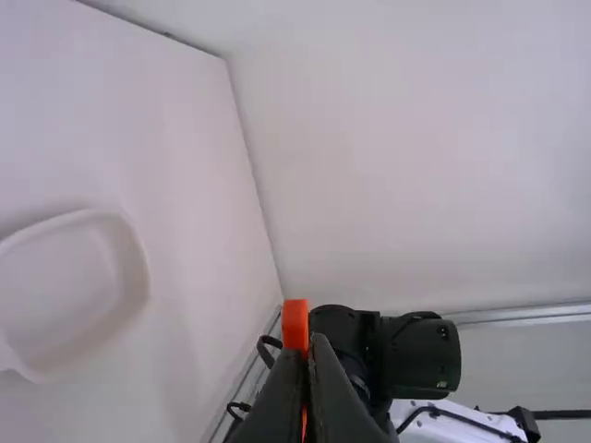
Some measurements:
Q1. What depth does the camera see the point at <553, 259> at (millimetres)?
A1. 867

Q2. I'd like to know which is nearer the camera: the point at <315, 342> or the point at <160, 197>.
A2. point at <315, 342>

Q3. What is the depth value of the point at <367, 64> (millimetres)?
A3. 833

